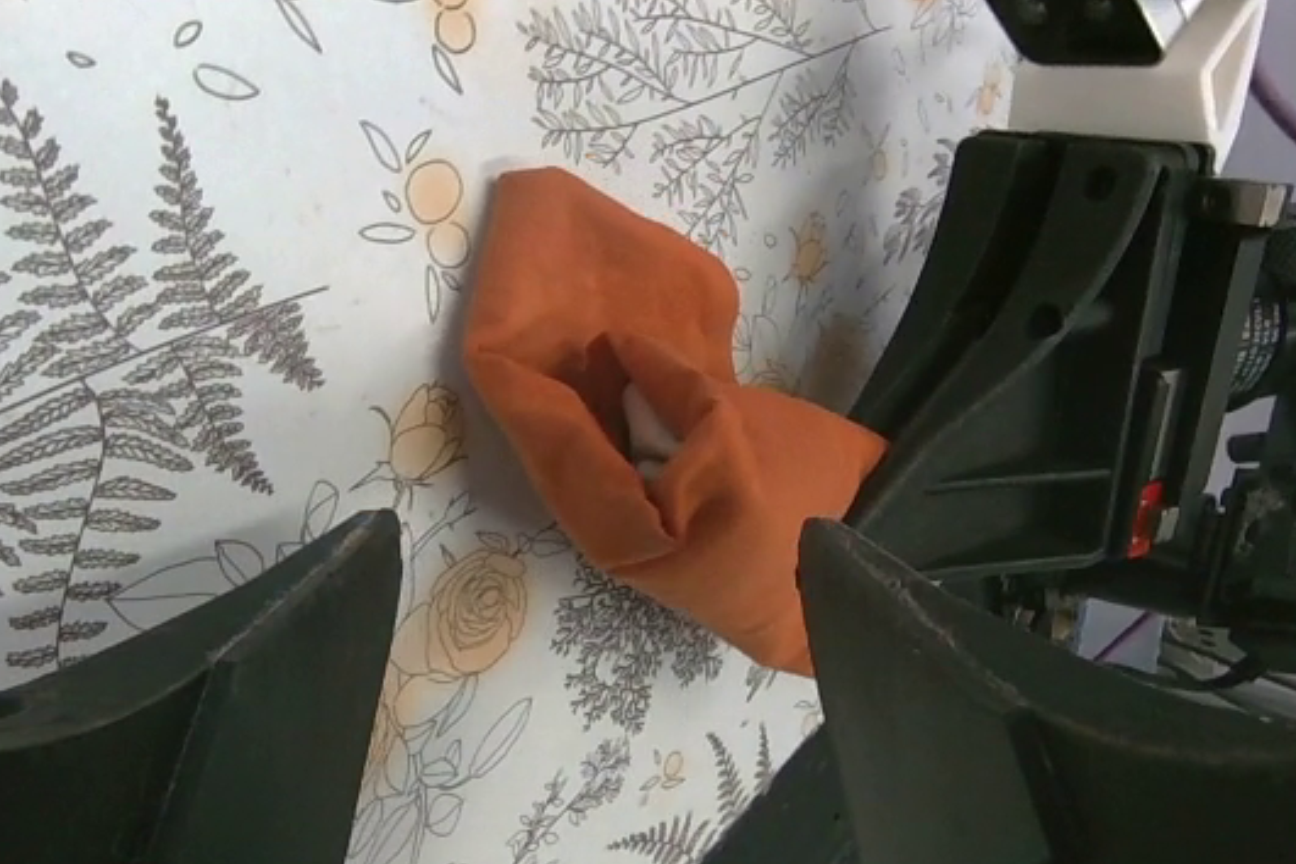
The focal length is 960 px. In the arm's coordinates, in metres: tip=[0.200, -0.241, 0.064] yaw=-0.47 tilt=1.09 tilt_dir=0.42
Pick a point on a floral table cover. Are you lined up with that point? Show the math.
Floral table cover: at (194, 93)
Going straight down, the gripper lands at: (414, 499)
Error right in the picture ≈ -0.039 m
Error up in the picture ≈ 0.066 m
Picture right, in the arm's axes = (cos(yaw), sin(yaw)) = (cos(-0.47), sin(-0.47)) = (0.892, -0.453)
Picture up, in the arm's axes = (-sin(yaw), cos(yaw)) = (0.453, 0.892)
Move = error right × picture right + error up × picture up = -0.039 × (0.892, -0.453) + 0.066 × (0.453, 0.892) = (-0.005, 0.077) m
Goal = tip + move = (0.200, -0.241) + (-0.005, 0.077) = (0.195, -0.164) m
Distance to move = √((-0.005)² + 0.077²) = 0.077 m
Lined up (within 0.02 m)? 0.077 ≥ 0.02, so no
